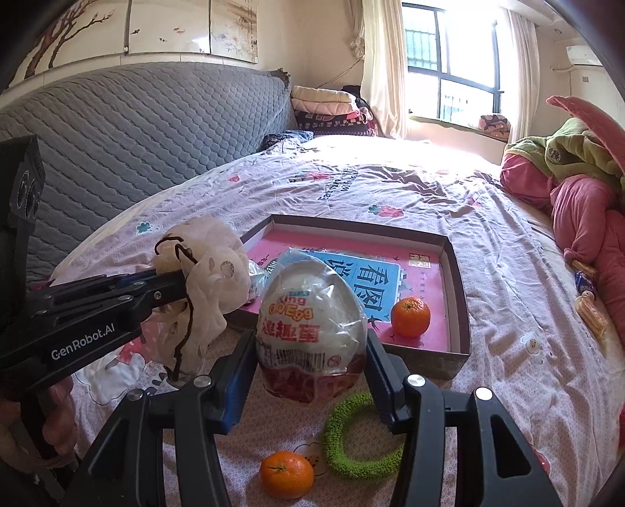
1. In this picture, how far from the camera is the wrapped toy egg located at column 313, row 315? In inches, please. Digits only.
3.5
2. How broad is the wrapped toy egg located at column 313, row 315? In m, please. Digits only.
0.046
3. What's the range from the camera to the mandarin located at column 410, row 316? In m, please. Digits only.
0.201
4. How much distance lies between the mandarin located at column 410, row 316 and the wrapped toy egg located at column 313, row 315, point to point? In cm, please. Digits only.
14.5
